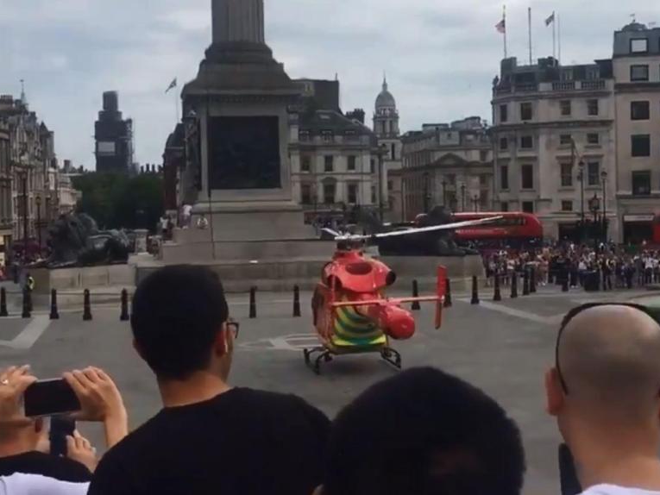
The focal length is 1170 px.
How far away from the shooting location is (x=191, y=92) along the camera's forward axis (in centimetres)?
4025

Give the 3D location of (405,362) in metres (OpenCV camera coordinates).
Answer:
(1.27, 1.95, 19.90)

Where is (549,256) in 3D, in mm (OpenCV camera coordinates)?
(9326, 386, 49786)

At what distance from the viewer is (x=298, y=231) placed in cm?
4132

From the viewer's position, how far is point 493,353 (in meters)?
21.1

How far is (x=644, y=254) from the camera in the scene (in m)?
49.2

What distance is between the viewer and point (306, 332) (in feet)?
83.2

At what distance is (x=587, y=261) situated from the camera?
145 feet

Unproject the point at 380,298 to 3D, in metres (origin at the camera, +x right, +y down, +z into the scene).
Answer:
(0.78, 0.79, 18.02)

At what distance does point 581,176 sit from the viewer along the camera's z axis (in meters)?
78.4

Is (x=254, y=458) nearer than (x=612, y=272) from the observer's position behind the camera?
Yes

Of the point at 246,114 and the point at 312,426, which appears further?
the point at 246,114

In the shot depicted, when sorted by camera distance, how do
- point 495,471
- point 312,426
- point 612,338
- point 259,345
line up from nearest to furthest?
point 495,471 → point 612,338 → point 312,426 → point 259,345

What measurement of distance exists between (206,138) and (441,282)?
22.7 m

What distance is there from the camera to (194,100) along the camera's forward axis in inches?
1592

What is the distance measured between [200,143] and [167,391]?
122 feet

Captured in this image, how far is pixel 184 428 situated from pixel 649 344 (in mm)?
1492

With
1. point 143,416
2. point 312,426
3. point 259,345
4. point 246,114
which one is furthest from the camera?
point 246,114

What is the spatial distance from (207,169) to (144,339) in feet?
121

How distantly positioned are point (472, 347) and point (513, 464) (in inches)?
764

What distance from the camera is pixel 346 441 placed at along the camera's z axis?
281 cm

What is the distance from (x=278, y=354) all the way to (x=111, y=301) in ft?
51.7

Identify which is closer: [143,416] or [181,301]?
[181,301]
